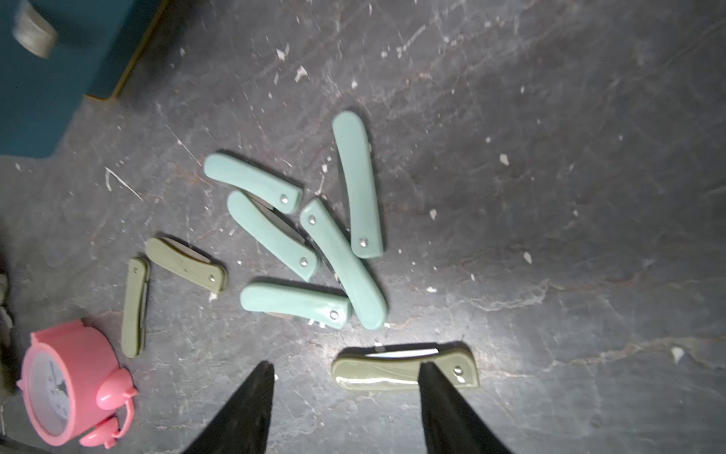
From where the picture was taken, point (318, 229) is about 19.1 centimeters away.
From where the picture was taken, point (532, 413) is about 15.5 centimeters away.
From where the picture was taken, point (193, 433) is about 25.4 centimeters away.
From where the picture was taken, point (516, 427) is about 15.8 centimeters away.
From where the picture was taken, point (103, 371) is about 27.7 centimeters away.
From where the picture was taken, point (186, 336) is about 25.2 centimeters away.
